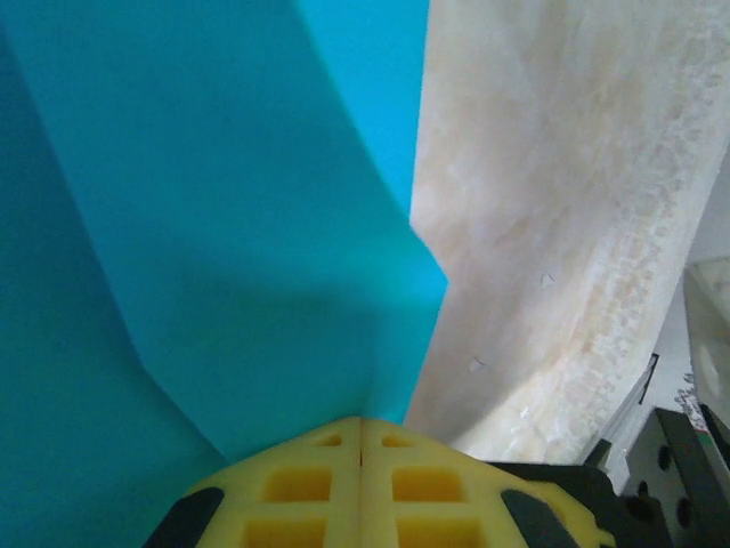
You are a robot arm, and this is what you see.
what is distance of the spot at (704, 83) to the camera
I need it in cm. The camera sees the spot at (704, 83) at a depth of 27.9 cm.
Need depth of the spot at (584, 196) from the camera. I need it in cm. In this image, the depth of the spot at (584, 196) is roughly 18.0 cm.
What's the length of the vector from the spot at (535, 144) to the spot at (611, 422)? I need it in cm. The segment joining the spot at (535, 144) and the spot at (611, 422) has a length of 44.2 cm.
How far is the spot at (704, 83) to the spot at (331, 122)? I need it in cm. Measured point to point, the spot at (704, 83) and the spot at (331, 122) are 32.3 cm apart.
Tell me the distance between the camera and the spot at (535, 144). I need it in cm. The camera is separated from the spot at (535, 144) by 13.3 cm.
How far from the camera would you say the spot at (708, 202) is? I need it in cm. The spot at (708, 202) sits 52.5 cm from the camera.
What distance separates the spot at (295, 357) from the camera? I need it in cm. Seen from the camera, the spot at (295, 357) lies at a depth of 7.3 cm.
what depth is the spot at (331, 122) at
I need it in cm. The spot at (331, 122) sits 6.7 cm from the camera.
